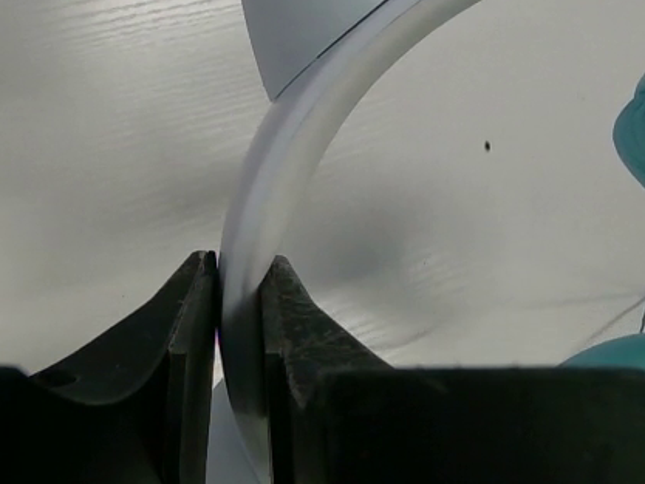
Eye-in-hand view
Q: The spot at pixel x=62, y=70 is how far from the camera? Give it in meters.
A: 0.242 m
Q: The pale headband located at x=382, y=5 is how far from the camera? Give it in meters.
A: 0.113 m
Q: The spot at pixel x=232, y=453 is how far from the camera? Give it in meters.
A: 0.152 m
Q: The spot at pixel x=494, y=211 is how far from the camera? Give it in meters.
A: 0.335 m
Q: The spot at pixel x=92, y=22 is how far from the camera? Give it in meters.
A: 0.243 m
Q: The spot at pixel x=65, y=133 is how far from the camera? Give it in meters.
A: 0.246 m
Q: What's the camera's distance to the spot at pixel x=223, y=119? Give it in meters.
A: 0.272 m
